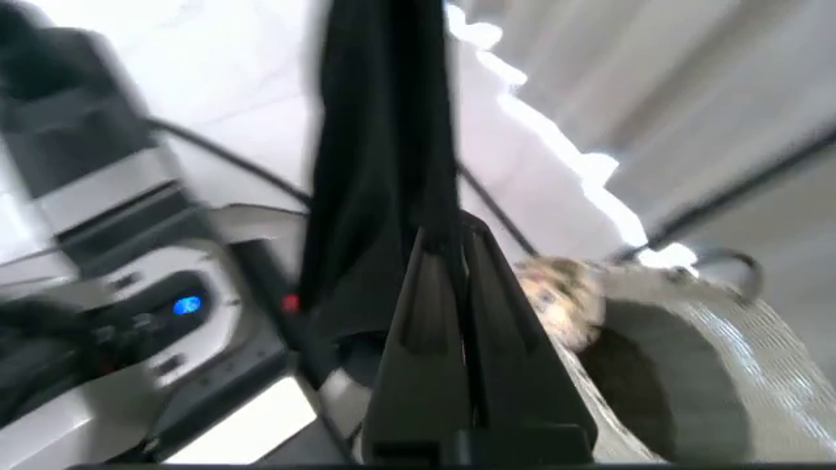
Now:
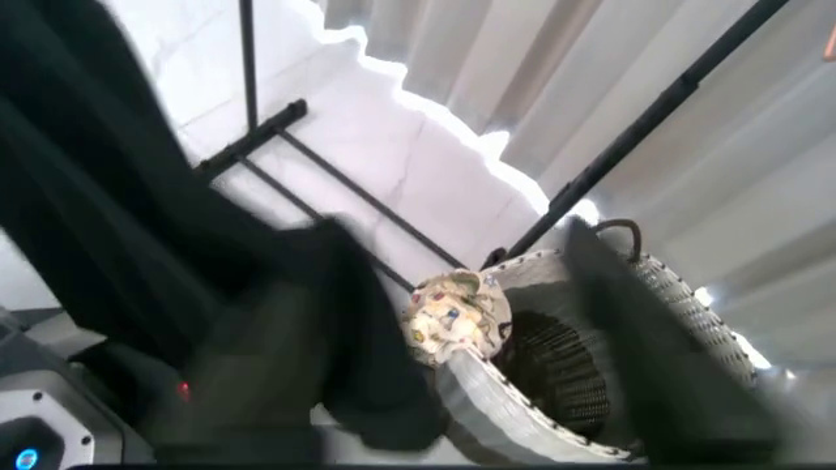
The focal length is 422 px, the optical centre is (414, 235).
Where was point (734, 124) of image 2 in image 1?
out of view
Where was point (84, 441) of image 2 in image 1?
[234, 303]
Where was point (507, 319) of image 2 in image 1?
[598, 321]
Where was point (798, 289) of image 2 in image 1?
out of view
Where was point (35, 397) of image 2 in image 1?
[203, 259]
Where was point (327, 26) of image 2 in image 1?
[468, 22]
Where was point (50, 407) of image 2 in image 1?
[211, 270]
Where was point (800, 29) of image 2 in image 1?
out of view
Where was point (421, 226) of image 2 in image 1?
[518, 223]
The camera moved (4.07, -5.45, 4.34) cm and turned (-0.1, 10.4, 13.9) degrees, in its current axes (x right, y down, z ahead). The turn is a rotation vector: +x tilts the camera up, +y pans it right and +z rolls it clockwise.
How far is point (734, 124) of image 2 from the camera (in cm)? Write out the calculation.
Same point in image 1: out of view, so can't triangulate
Depth by eye ≈ 84.2 cm
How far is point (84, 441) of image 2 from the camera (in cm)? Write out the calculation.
Same point in image 1: (234, 303)
Lens distortion: small
With the camera's turn undone = (234, 303) rotated by (0.1, -10.4, -13.9) degrees = (160, 364)
Shift in y = 364 - 441 = -77 px
Pixels from centre = 364 - 235 = 129 px
Depth = (focal length * move down - pixels from centre * move ahead) / shift = (422 * (-5.45) - 129 * 4.34) / (-77) = (-2299.9 - 559.86) / (-77) = -2859.76 / (-77) = 37.1 cm
